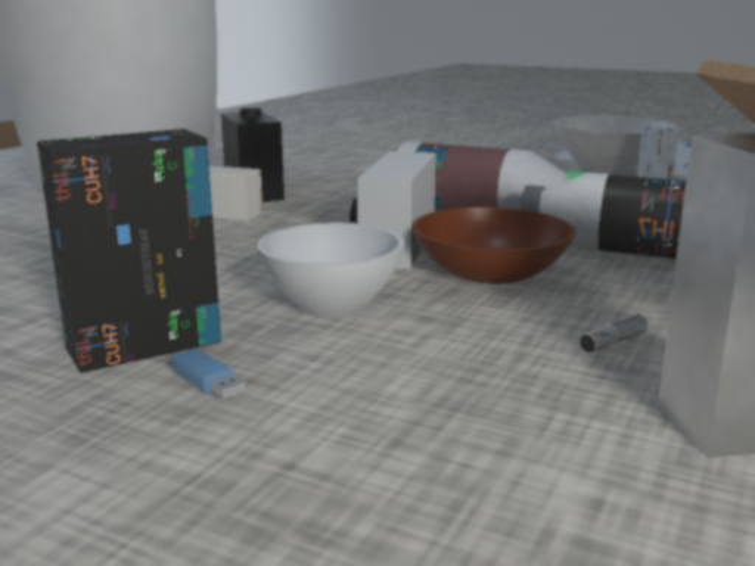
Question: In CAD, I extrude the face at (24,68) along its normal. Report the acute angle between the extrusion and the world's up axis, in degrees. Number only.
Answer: 86

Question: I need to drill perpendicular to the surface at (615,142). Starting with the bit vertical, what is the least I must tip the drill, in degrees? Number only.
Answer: 64

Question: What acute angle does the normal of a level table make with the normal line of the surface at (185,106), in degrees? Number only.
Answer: 84

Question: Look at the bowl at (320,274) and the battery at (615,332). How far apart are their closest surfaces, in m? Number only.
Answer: 0.107

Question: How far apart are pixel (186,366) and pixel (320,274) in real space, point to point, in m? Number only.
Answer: 0.088

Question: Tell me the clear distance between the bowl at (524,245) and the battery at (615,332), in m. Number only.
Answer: 0.069

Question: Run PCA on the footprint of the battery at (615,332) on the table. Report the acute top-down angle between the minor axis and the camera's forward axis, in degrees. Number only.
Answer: 38

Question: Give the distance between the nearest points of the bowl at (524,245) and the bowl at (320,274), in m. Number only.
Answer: 0.025

